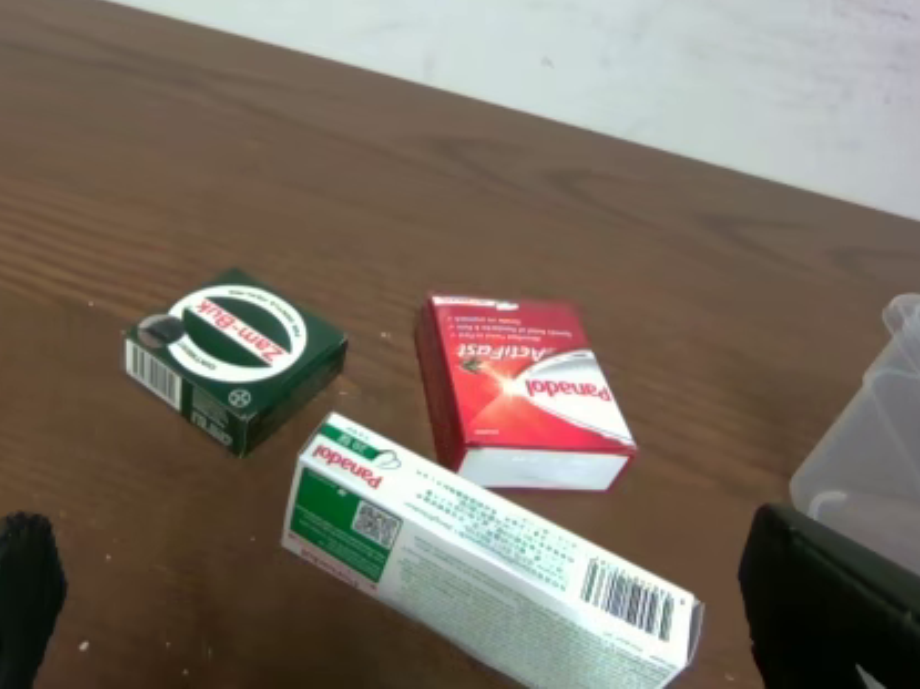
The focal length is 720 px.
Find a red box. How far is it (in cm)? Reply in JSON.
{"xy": [524, 410], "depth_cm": 28.2}
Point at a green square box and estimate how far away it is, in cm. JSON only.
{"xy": [233, 355], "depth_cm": 27.9}
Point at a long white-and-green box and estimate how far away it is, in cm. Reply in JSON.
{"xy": [539, 601], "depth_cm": 20.0}
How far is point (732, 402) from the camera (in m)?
0.357
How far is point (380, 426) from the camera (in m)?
0.300
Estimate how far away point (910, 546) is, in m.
0.257
